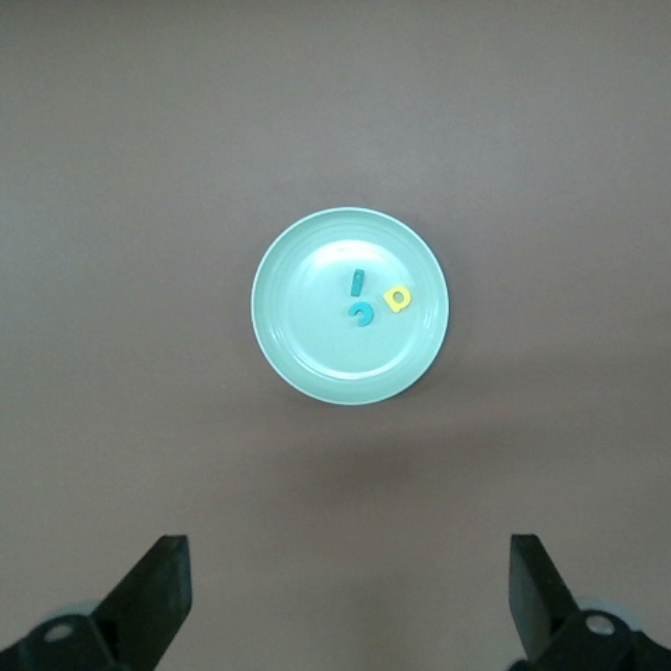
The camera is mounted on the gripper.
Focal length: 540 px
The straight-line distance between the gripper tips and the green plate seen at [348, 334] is 40.6 centimetres.
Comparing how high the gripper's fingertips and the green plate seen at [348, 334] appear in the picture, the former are lower.
